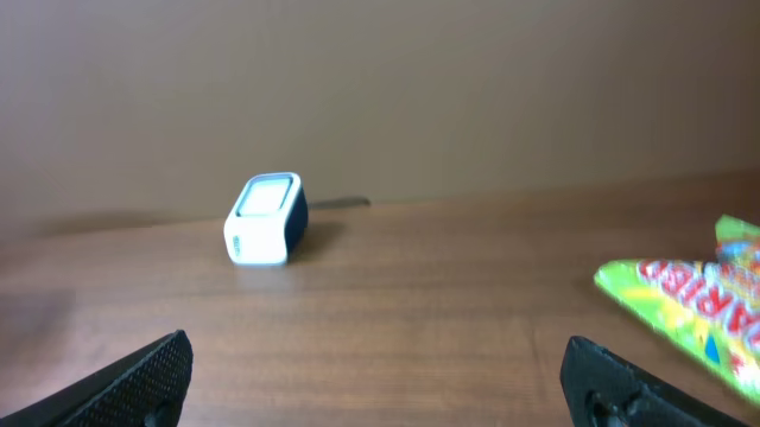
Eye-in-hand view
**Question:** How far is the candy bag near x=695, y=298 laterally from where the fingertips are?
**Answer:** right: 24.7 cm

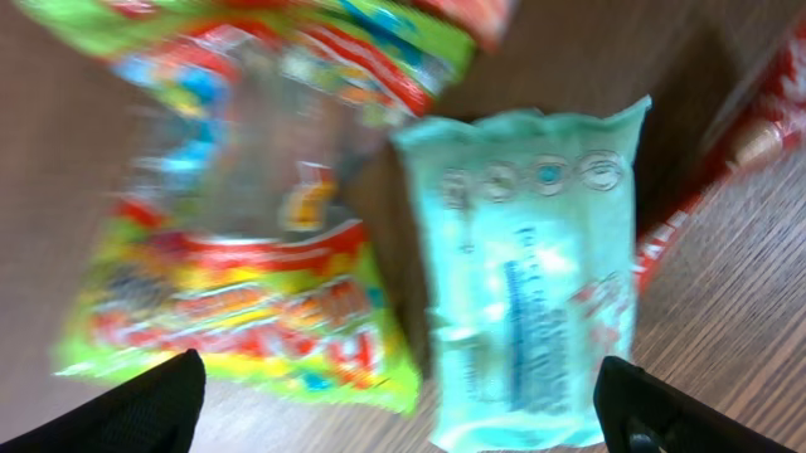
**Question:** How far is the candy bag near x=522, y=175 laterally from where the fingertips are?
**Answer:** right: 4.2 cm

